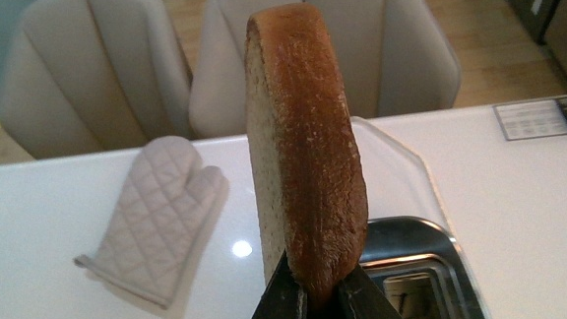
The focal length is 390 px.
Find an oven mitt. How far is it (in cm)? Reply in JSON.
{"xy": [156, 218], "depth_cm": 58.9}
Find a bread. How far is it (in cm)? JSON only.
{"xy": [309, 140], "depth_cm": 8.4}
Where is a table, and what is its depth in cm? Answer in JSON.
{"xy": [520, 200], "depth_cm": 53.2}
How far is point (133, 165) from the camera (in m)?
0.655
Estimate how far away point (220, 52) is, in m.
0.707
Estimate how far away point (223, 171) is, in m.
0.653
